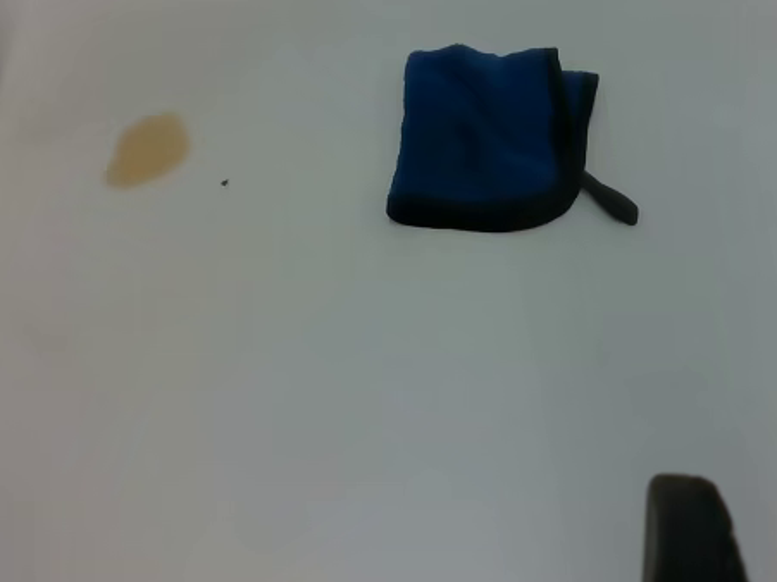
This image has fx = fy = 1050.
<question>A hand reaching in from which edge of the photo is more likely to knock the stain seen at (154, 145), left or right?
(a) right
(b) left</question>
<answer>(b) left</answer>
<question>With zero at the image's left edge, would a horizontal ruler reading at the stain exceed one at the blue rag?
(a) no
(b) yes</question>
<answer>(a) no</answer>
